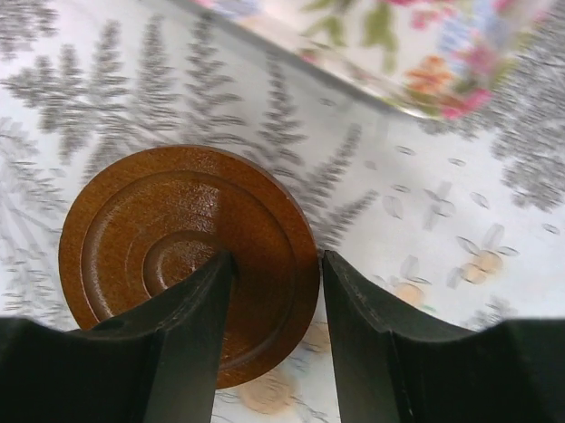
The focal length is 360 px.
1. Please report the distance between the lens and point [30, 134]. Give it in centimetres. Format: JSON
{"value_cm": 14.9}
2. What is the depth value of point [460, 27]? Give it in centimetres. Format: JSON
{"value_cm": 13.1}
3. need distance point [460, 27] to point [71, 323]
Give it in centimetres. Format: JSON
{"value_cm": 21.0}
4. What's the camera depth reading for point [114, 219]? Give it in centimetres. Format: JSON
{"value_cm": 14.4}
